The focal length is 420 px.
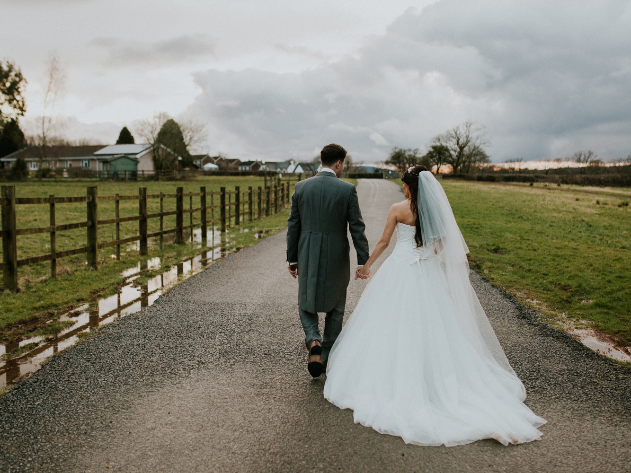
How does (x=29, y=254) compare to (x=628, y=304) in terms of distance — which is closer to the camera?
(x=628, y=304)

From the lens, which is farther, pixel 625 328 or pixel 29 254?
pixel 29 254

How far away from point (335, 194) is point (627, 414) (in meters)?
2.84

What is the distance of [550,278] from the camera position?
790cm

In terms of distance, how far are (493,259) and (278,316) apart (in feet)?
21.4

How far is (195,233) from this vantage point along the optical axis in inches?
531

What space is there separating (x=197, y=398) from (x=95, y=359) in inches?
54.6

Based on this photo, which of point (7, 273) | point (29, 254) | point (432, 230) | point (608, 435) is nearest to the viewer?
point (608, 435)

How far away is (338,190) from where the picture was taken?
12.2 ft

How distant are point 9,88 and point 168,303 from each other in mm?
54839

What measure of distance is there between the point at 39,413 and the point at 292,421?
1.85 m

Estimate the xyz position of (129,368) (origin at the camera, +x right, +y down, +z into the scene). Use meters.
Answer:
(-1.69, 1.21, 3.85)

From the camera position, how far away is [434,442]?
277cm

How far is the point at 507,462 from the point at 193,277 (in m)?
5.94

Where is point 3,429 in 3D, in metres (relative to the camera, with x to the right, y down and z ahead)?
(-2.10, 1.30, 2.86)

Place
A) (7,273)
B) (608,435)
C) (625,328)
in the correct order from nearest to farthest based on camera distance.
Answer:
(608,435) < (625,328) < (7,273)

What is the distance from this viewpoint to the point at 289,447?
2.69m

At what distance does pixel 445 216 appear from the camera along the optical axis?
3.81 m

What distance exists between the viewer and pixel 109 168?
2337 inches

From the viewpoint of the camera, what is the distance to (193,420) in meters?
3.01

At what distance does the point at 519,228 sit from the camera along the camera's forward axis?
582 inches

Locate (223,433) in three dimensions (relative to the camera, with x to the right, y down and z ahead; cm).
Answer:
(-62, 133, 284)

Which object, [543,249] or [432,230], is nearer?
[432,230]
